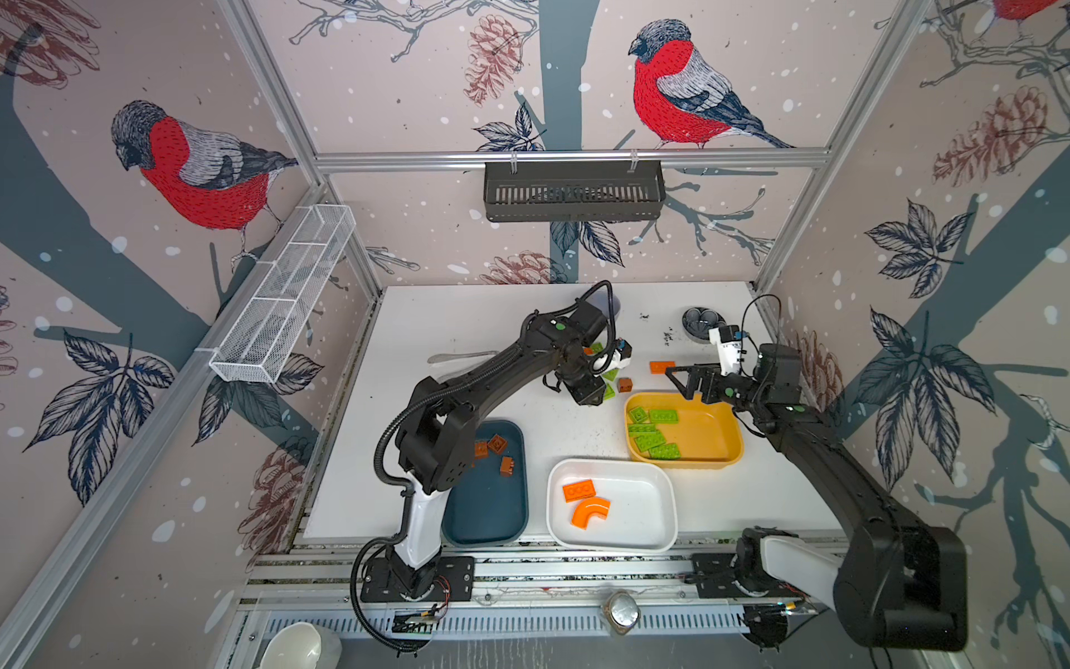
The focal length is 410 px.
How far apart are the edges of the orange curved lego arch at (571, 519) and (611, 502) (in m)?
0.089
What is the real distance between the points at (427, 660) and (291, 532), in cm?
39.9
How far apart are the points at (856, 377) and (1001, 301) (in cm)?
32.9
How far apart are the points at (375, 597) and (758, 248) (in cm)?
126.5
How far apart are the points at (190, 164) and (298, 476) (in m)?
0.654
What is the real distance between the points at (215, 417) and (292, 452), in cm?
23.2
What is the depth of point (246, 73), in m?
0.783
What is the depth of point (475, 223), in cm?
112.6
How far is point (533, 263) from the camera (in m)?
1.245
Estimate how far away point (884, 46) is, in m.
0.789
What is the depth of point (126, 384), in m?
0.552
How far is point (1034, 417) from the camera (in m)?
0.552
